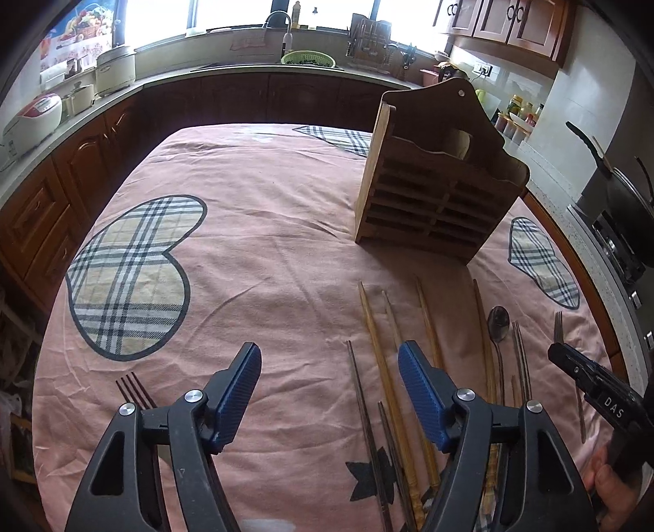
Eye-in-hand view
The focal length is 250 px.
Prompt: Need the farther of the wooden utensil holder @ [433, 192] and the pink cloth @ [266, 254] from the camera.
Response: pink cloth

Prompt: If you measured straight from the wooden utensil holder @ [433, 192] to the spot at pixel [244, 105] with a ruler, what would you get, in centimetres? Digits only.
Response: 117.2

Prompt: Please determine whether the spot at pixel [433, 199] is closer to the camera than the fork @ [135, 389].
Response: No

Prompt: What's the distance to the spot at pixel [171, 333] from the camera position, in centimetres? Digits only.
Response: 19.0

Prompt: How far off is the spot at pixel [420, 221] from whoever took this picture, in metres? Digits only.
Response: 0.236

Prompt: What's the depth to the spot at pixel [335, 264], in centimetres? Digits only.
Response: 23.7

